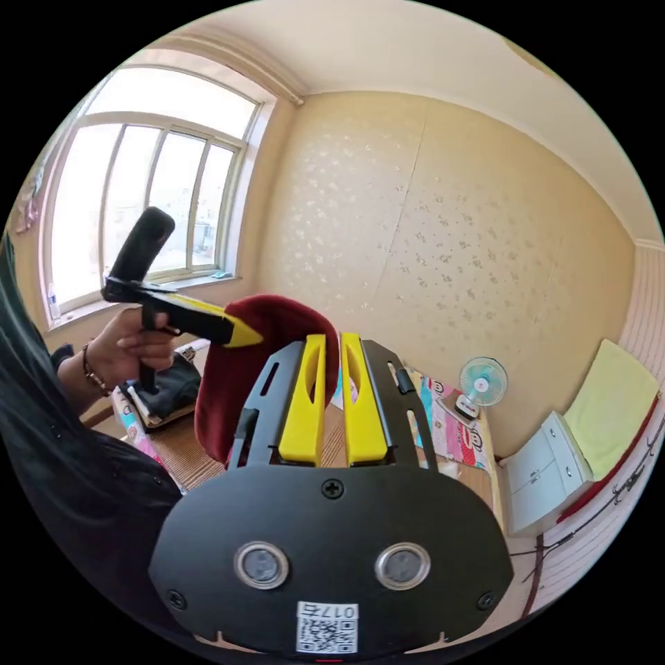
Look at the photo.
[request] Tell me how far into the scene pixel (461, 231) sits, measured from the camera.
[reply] 1.210 m
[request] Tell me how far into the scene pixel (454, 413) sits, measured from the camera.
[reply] 1.307 m
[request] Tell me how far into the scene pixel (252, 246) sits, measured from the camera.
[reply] 1.952 m
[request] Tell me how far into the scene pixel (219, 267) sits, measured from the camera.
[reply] 1.939 m
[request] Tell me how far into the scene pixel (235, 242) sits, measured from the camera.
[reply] 1.785 m
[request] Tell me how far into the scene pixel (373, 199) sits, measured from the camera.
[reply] 1.411 m
